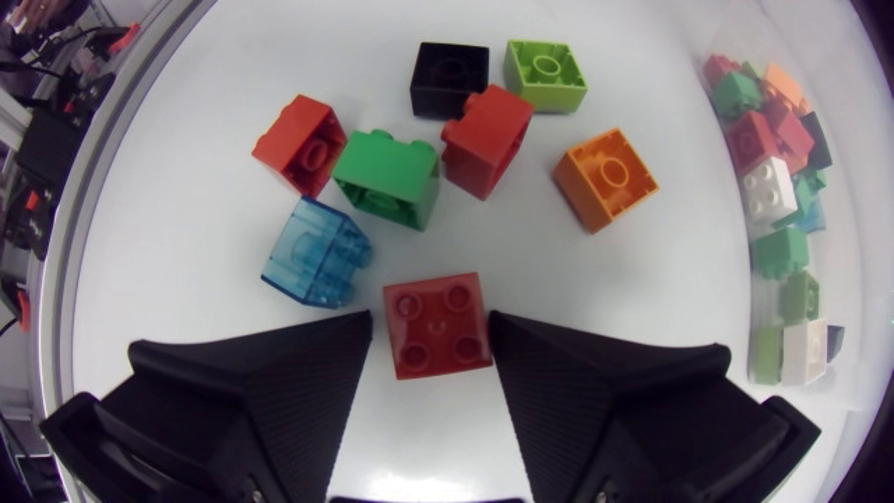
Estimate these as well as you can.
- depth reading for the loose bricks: 9.8 centimetres
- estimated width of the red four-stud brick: 3.1 centimetres
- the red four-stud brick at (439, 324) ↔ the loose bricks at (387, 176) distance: 5.0 centimetres
